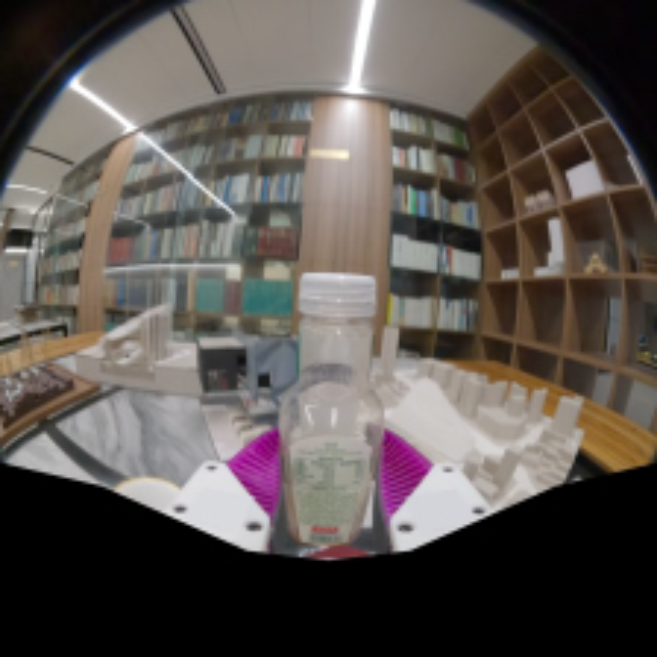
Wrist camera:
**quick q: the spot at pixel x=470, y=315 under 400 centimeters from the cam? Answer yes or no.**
yes

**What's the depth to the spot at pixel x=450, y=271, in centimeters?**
I'd say 209.3 centimeters.

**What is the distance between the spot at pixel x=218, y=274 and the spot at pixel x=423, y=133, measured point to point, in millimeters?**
Straight line: 2483 millimeters.

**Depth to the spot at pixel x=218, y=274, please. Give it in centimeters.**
Close to 213.5 centimeters.

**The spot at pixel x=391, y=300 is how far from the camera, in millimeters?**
Roughly 2099 millimeters from the viewpoint.

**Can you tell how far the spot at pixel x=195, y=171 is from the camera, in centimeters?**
191.5 centimeters.

